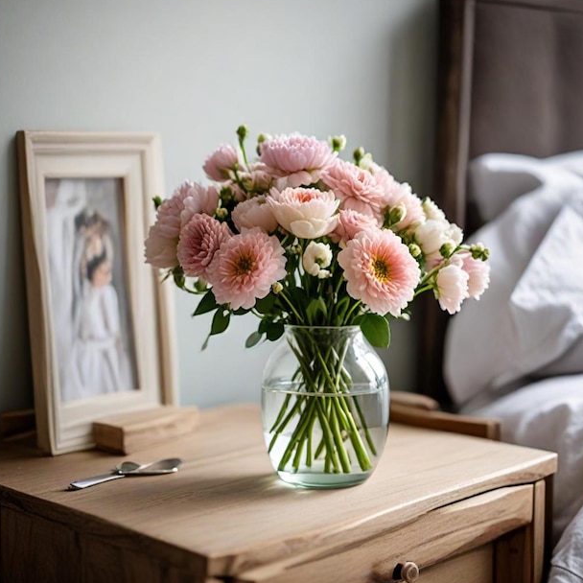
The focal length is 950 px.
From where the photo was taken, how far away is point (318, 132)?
175 centimetres

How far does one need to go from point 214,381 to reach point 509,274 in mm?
578

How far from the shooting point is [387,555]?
3.68ft

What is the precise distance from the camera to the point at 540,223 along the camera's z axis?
1808 millimetres

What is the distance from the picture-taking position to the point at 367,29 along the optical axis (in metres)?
1.81

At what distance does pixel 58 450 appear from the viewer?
52.3 inches

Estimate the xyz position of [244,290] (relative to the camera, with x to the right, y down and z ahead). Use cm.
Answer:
(-5, 0, 108)

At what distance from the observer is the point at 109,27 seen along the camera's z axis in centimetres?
143

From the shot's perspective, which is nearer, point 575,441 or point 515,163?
point 575,441

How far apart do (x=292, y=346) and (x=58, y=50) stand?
564 millimetres

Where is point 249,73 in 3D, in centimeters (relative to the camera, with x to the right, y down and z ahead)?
(-7, -37, 163)

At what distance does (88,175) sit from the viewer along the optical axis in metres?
1.39

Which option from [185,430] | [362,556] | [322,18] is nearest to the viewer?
[362,556]

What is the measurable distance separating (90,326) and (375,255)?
51 centimetres

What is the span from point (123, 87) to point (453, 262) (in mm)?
598

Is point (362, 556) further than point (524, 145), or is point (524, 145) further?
point (524, 145)

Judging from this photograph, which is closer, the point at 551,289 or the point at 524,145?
the point at 551,289

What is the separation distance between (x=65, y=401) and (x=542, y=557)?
0.73 meters

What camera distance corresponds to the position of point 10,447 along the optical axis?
1355 mm

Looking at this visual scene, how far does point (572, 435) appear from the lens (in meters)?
1.48

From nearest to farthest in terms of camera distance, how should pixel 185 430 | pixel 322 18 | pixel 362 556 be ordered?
1. pixel 362 556
2. pixel 185 430
3. pixel 322 18

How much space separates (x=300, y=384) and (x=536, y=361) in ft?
2.11

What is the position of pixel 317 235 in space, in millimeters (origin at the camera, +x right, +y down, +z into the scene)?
(31, -65, 1104)
